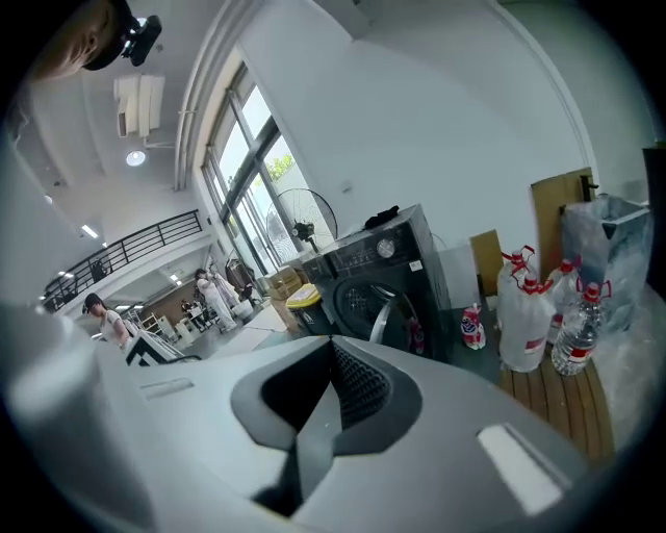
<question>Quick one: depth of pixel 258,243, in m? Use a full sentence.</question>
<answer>Along the camera's viewing axis, pixel 258,243 is 3.321 m out.</answer>
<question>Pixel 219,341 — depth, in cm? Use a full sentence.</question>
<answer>Looking through the camera, pixel 219,341 is about 272.3 cm away.</answer>
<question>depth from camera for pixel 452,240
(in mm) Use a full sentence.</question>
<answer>The camera is separated from pixel 452,240 by 1039 mm.</answer>
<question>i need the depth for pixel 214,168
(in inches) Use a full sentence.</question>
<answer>Along the camera's viewing axis, pixel 214,168 is 126.4 in out.</answer>
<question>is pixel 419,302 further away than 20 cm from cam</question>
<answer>yep</answer>
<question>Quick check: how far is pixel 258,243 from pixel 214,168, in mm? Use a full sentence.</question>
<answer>In the real scene, pixel 258,243 and pixel 214,168 are separated by 2501 mm, point to point.</answer>
